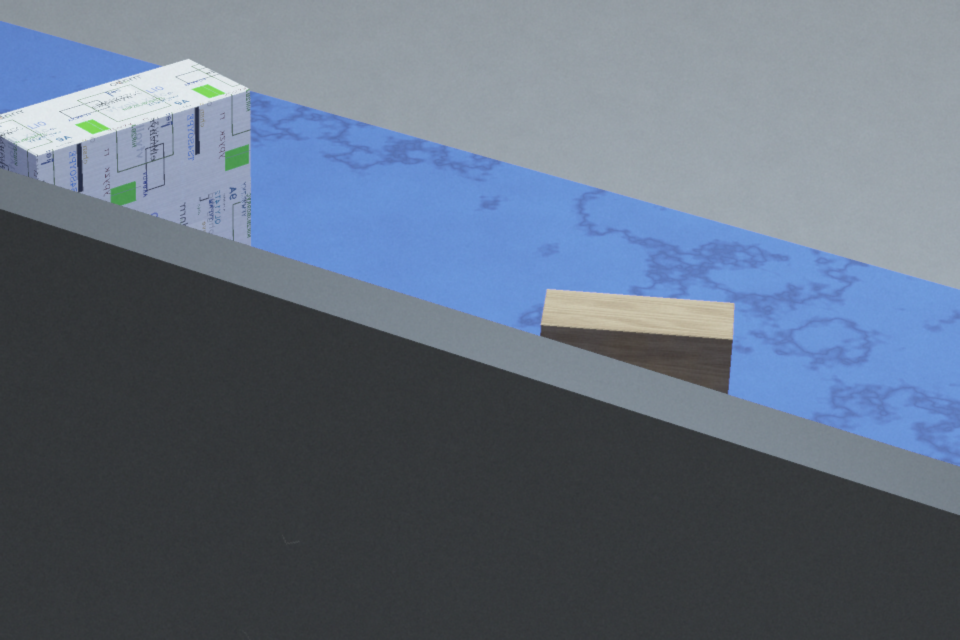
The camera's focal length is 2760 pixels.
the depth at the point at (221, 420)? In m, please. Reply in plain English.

0.72m or so.

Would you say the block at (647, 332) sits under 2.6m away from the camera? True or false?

true

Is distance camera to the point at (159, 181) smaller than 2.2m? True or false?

true

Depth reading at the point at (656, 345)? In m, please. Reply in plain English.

Somewhere near 1.19m.

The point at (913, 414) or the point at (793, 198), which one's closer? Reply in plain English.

The point at (913, 414) sits closer.

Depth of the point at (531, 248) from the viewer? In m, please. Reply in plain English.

It's about 1.91m away.

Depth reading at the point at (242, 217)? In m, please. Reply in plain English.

Approximately 1.71m.

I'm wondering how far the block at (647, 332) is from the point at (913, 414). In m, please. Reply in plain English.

That's roughly 0.57m.

